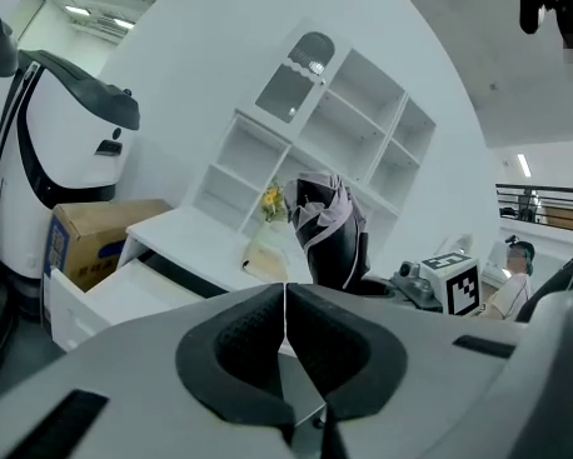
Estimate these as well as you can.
1. Which sits in front relative to the camera, the umbrella at (328, 226) or point (229, 263)? Use a full sentence.
In the comparison between the umbrella at (328, 226) and point (229, 263), the closer to the camera is the umbrella at (328, 226).
2. Compute the depth of point (273, 75) in camera coordinates. A rough figure will do. Tell me briefly.
Along the camera's viewing axis, point (273, 75) is 69 cm out.
3. Now determine: point (258, 76) or point (315, 153), which is farther from the camera? Use a full sentence.
Checking point (258, 76) against point (315, 153), the farther from the camera turns out to be point (315, 153).
4. Give me the depth of point (260, 60). A rough figure will do. Use a full sentence.
Seen from the camera, point (260, 60) lies at a depth of 88 cm.
5. Tell me how far into the scene point (332, 24) sits, measured from the camera. A rough figure will do. Use a full sentence.
Relative to the camera, point (332, 24) sits at a depth of 85 cm.
6. I want to know how far point (184, 166) is from the camera. A rough figure will do. Use a full sentence.
Seen from the camera, point (184, 166) lies at a depth of 99 cm.
